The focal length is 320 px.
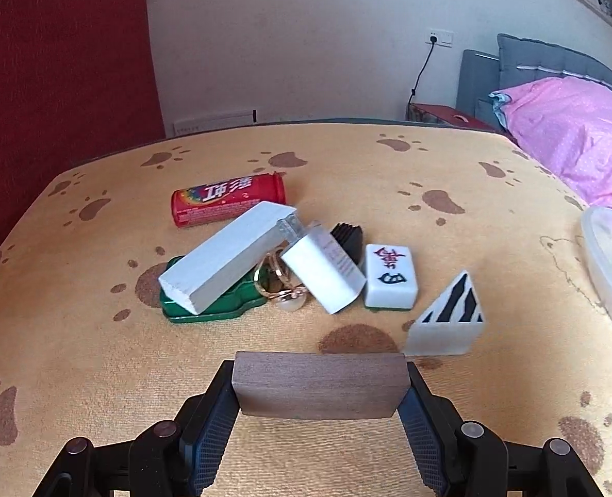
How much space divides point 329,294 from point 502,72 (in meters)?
1.76

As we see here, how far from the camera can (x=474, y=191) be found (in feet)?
0.98

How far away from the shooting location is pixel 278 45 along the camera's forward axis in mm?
1257

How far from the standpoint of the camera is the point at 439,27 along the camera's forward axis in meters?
1.26

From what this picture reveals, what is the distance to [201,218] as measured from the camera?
238 mm

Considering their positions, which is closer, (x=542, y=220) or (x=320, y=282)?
(x=320, y=282)

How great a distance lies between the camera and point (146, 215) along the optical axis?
0.27 meters

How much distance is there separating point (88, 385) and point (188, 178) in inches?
9.23

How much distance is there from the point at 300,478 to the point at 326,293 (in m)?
0.10

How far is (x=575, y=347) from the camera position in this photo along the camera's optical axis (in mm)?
151

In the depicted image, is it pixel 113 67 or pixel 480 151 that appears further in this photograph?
pixel 113 67

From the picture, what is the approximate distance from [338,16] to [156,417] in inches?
63.40

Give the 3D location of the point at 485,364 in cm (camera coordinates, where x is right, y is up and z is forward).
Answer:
(10.2, -6.3, 15.0)

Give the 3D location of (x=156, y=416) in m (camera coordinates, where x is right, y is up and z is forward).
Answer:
(-0.077, -0.082, 0.131)

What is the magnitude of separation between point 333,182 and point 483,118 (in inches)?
59.25

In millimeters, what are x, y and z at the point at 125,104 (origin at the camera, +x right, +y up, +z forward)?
(-581, 484, 837)

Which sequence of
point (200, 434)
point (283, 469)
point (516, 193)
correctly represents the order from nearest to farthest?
point (200, 434)
point (283, 469)
point (516, 193)

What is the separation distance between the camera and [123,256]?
22.7 centimetres

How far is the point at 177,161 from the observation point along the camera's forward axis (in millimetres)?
359

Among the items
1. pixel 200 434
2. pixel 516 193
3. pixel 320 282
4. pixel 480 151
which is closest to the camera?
pixel 200 434

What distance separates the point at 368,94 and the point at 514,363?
61.97 inches

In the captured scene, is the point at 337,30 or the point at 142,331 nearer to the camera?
the point at 142,331

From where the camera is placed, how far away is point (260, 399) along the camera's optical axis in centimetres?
9.7
